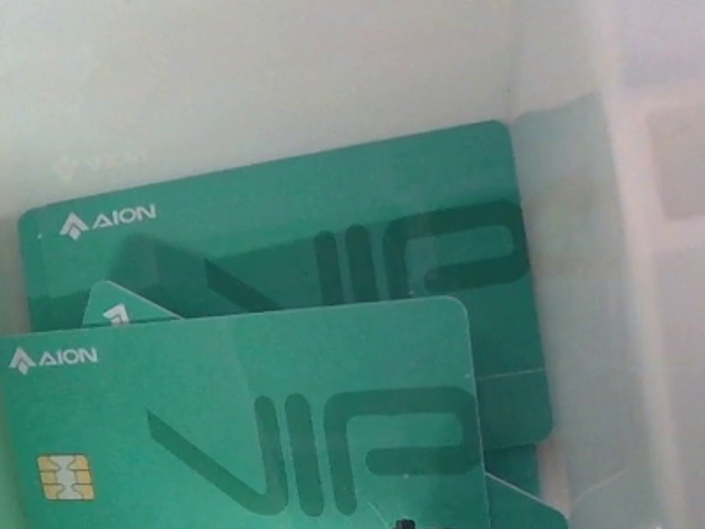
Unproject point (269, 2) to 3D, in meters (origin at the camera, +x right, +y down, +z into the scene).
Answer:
(-0.008, -0.026, 0.072)

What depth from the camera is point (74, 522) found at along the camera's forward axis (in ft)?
0.402

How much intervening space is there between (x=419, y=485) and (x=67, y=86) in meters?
0.072

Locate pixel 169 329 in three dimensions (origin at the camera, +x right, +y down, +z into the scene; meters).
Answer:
(-0.030, 0.011, 0.114)

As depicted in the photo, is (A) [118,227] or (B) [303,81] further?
(A) [118,227]

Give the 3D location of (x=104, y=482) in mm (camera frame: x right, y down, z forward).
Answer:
(-43, 38, 120)

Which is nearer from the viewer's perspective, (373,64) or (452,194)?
(373,64)

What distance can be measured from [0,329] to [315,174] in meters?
0.066

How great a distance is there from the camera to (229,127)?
10.5 cm

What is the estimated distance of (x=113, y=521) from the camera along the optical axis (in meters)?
0.120

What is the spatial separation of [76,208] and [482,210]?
7.3cm

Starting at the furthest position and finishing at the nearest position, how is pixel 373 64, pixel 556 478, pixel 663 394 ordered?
pixel 556 478 > pixel 373 64 > pixel 663 394

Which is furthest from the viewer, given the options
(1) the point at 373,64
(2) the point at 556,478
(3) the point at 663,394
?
(2) the point at 556,478

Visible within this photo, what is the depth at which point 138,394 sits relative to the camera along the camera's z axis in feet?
0.381

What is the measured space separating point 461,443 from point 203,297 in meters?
0.053

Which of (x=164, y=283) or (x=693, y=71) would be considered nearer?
(x=693, y=71)

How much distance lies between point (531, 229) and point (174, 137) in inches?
2.24

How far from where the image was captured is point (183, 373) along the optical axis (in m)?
0.113

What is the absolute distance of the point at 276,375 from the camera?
0.109 meters

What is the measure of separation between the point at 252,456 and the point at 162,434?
0.016m

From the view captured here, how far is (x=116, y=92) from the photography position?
0.087 m

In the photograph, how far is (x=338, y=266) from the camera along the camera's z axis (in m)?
0.120

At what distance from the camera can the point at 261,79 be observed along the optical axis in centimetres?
9.0
